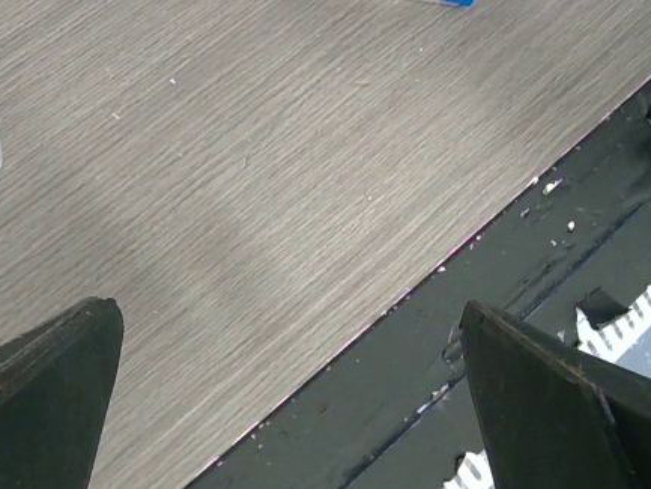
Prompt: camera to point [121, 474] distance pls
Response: 11.8 inches.

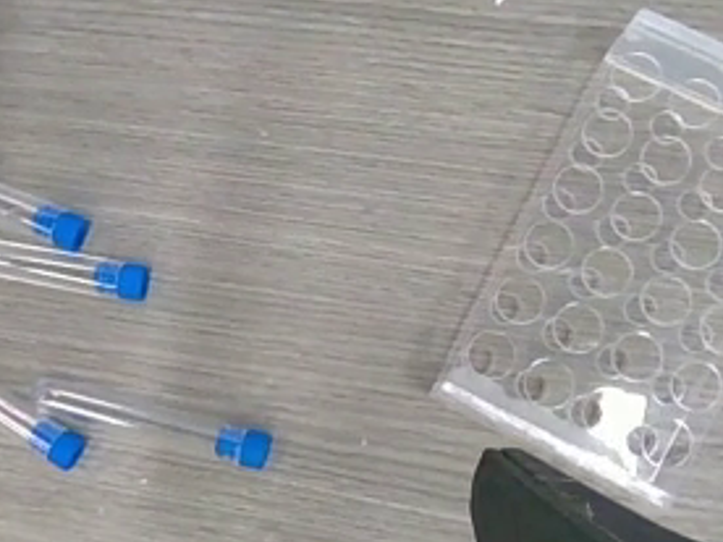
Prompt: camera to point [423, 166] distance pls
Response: 14.1 inches.

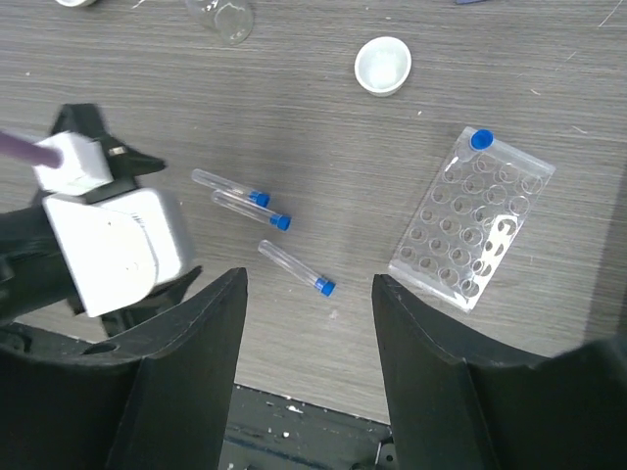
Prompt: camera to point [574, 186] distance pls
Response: 12.5 inches.

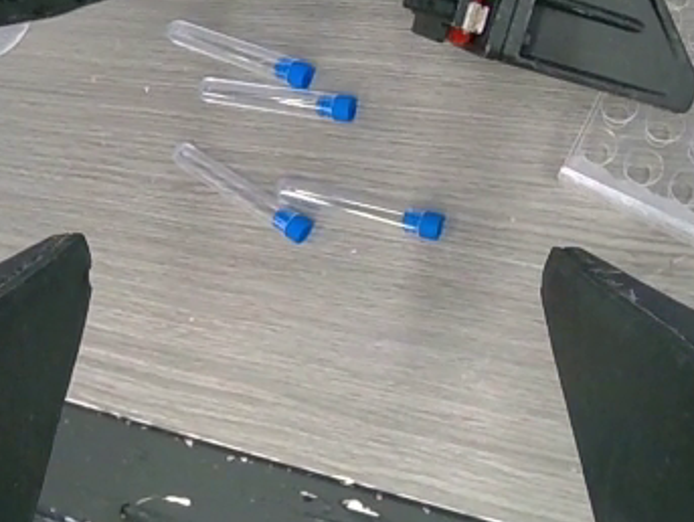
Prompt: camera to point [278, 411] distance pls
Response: 15.5 inches.

